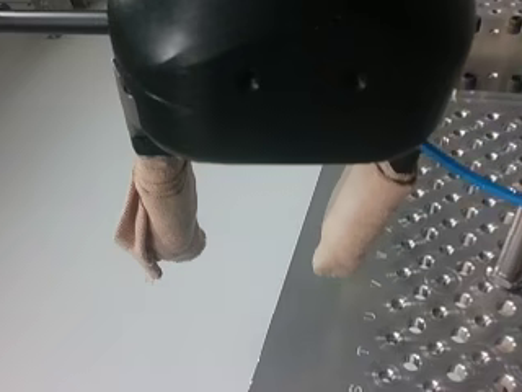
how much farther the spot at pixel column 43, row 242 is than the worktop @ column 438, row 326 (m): 0.646
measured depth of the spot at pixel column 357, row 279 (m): 0.277
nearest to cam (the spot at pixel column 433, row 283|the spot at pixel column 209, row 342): spot at pixel column 433, row 283
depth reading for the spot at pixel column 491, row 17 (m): 0.430
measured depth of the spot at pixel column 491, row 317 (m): 0.253
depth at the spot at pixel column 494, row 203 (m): 0.301
